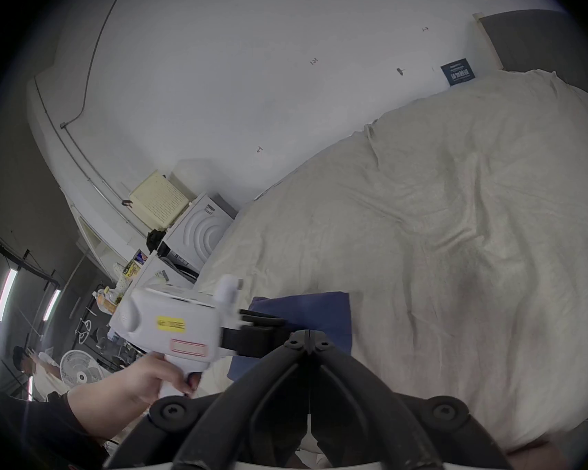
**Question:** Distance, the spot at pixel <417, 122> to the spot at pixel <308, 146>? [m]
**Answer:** 0.723

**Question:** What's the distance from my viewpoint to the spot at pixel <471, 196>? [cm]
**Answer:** 22.2

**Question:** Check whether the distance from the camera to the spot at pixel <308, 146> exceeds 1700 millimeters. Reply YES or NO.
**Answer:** NO

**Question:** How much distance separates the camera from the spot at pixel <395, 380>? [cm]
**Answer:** 16.1

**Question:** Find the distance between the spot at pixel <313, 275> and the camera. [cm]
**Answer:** 38.6

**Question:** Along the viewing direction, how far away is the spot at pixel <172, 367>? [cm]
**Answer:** 16.0

